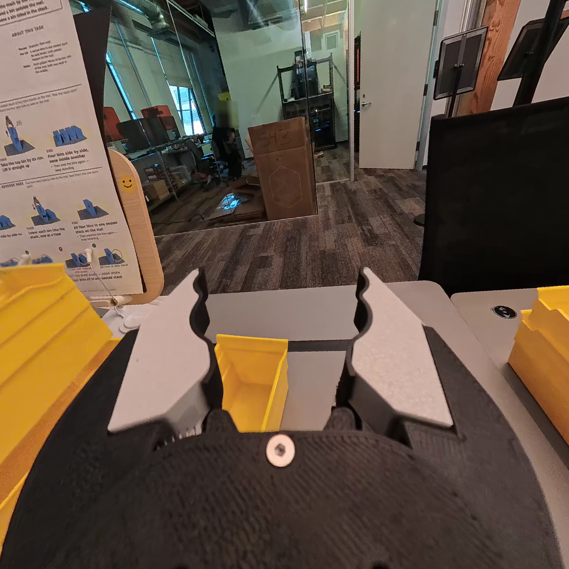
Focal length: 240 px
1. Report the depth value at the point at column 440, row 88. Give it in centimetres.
165.8
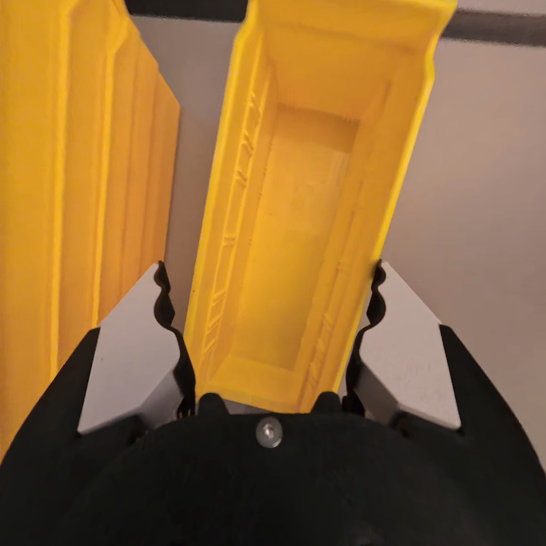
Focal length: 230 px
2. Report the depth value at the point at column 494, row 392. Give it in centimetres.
6.2
